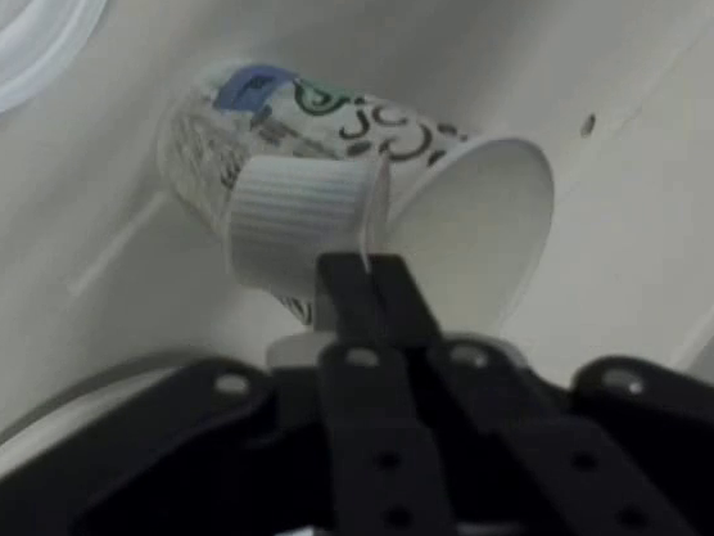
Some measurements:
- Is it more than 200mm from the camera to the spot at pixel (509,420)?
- Nope
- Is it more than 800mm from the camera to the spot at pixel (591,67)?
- Nope
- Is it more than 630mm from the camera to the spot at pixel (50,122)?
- Nope
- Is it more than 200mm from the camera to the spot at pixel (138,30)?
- Yep
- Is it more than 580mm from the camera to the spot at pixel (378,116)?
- Nope
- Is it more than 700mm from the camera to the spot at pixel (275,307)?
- Nope
